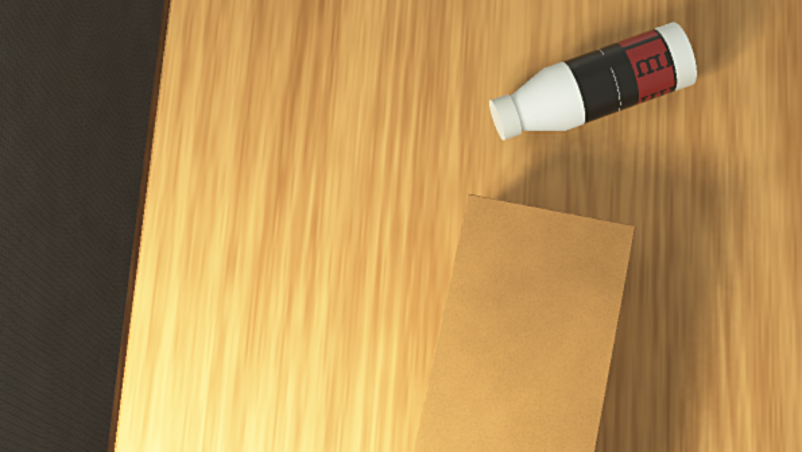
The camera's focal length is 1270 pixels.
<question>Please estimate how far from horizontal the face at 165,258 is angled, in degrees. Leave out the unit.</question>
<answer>0</answer>
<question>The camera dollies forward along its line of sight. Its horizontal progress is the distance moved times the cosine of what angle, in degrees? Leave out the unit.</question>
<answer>72</answer>
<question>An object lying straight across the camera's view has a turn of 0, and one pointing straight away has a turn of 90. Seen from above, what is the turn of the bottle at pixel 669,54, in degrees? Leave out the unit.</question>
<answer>20</answer>
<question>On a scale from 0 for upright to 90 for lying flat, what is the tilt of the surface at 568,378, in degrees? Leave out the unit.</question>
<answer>90</answer>
